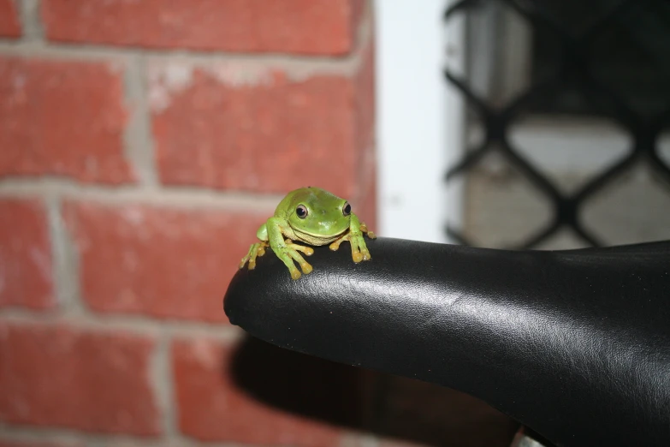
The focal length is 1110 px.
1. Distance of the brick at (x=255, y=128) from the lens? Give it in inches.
31.3
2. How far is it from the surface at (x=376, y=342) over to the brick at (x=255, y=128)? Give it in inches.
12.6
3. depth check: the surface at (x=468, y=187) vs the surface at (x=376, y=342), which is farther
surface at (x=468, y=187)
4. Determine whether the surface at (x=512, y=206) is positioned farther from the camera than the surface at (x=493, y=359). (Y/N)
Y
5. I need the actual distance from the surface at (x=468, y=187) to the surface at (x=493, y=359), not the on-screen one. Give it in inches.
18.8
